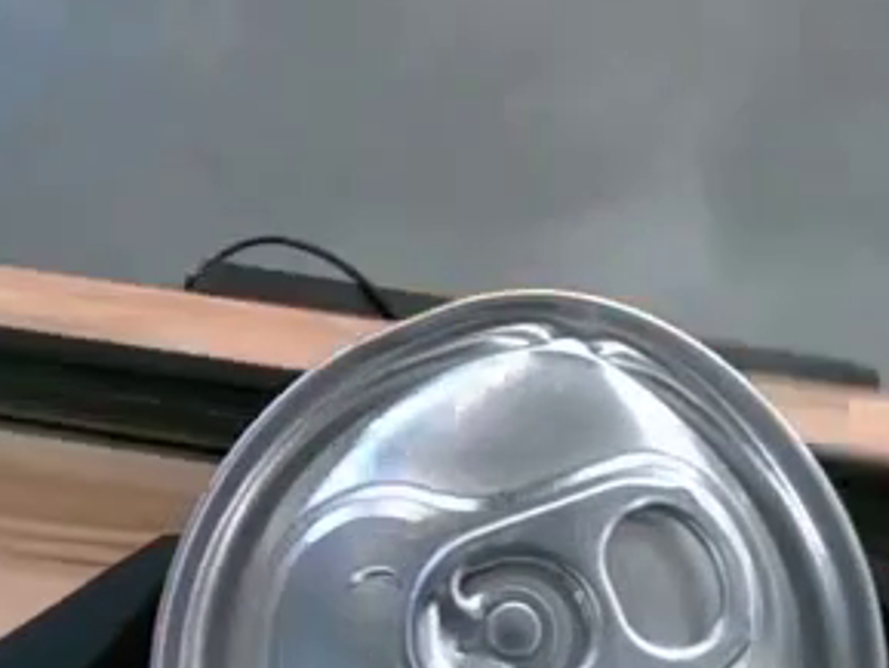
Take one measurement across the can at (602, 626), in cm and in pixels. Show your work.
True span ≈ 5.1 cm
Endpoints: (158, 626), (878, 626)
Apparent span = 878 - 158 = 720 px
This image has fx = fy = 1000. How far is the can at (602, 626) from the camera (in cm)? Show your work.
Depth = focal length · true span / apparent span = 1000 · 5.1 / 720 = 7.1 cm
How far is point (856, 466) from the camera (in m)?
0.229
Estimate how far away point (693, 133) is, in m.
1.332
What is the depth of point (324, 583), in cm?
7.2
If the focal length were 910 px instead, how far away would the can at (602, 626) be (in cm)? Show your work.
Depth = focal length · true span / apparent span = 910 · 5.1 / 720 = 6.4 cm
